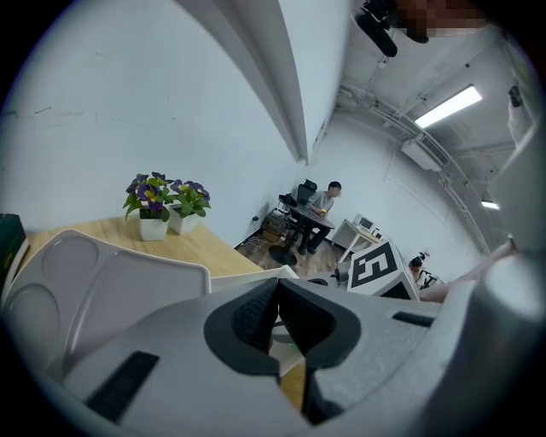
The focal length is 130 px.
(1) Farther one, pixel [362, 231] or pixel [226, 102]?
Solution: Pixel [362, 231].
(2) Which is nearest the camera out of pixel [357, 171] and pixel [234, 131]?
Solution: Pixel [234, 131].
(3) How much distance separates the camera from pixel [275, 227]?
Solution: About 1.92 m.
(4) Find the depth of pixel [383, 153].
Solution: About 2.26 m.
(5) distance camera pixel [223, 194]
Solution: About 0.72 m.
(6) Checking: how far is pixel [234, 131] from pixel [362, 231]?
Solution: About 2.37 m.
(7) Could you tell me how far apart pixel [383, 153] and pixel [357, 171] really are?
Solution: About 0.83 m.
